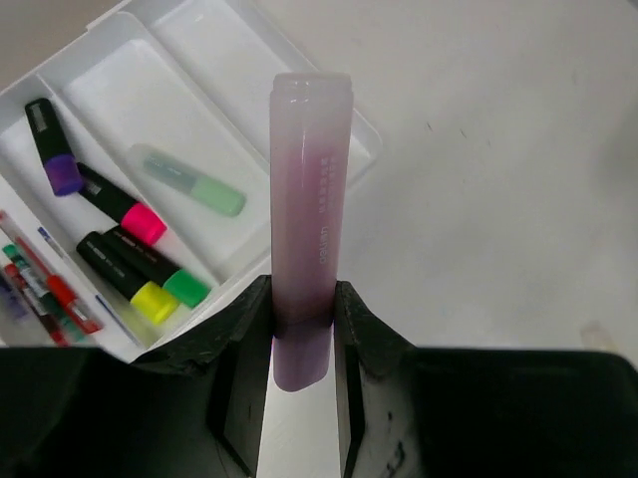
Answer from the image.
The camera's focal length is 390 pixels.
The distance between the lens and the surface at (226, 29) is 0.41 m.
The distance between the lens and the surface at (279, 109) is 0.10 m.
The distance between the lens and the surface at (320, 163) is 0.11 m.
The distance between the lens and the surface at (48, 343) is 0.34 m.
